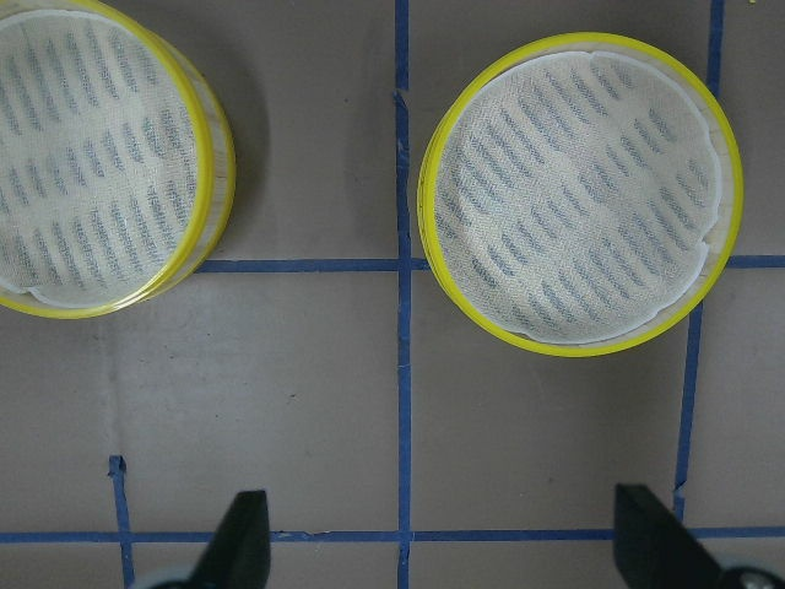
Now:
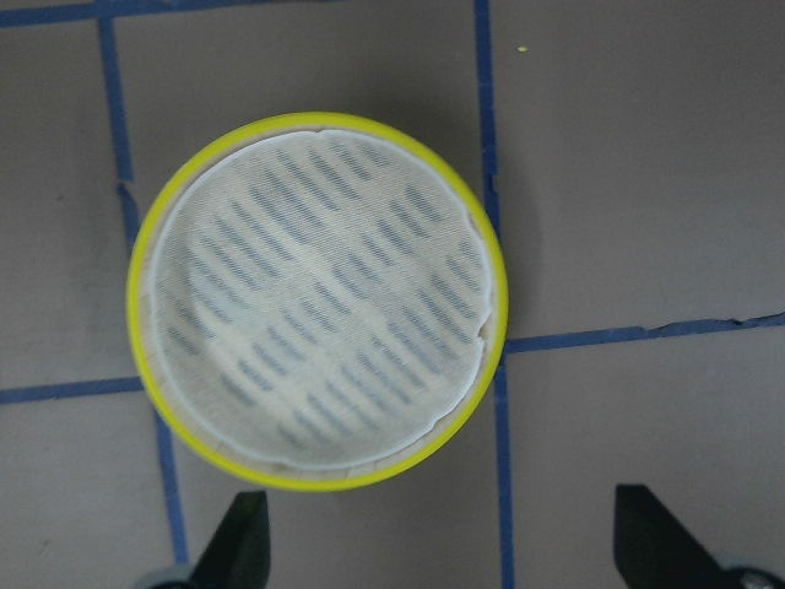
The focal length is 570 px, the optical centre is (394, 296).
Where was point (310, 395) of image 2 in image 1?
[544, 283]
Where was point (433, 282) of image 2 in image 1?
[662, 194]
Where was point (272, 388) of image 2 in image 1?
[513, 274]
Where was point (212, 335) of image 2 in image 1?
[470, 223]
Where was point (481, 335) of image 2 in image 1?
[705, 240]
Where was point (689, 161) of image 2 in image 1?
out of view
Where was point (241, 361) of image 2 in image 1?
[490, 248]
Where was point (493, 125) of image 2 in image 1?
[719, 65]
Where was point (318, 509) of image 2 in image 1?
[524, 392]
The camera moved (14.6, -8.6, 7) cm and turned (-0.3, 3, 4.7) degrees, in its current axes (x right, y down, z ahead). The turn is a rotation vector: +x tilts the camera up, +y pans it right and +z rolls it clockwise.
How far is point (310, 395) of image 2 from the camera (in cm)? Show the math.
In image 1: (544, 283)
Lens distortion: small
Without the rotation = (544, 283) rotated by (0.3, -3, -4.7) degrees = (511, 269)
Shift in x = 511 - 310 = 201 px
Pixels from centre = 511 - 394 = 117 px
Depth = (focal length * move right - pixels from centre * move ahead) / shift = (570 * 14.6 - 117 * 7) / 201 = (8322 - 819) / 201 = 7503 / 201 = 37.3 cm
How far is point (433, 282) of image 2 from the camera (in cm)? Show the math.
In image 1: (662, 194)
Lens distortion: small
Without the rotation = (662, 194) rotated by (0.3, -3, -4.7) degrees = (618, 173)
Shift in x = 618 - 433 = 185 px
Pixels from centre = 618 - 394 = 224 px
Depth = (focal length * move right - pixels from centre * move ahead) / shift = (570 * 14.6 - 224 * 7) / 185 = (8322 - 1568) / 185 = 6754 / 185 = 36.5 cm
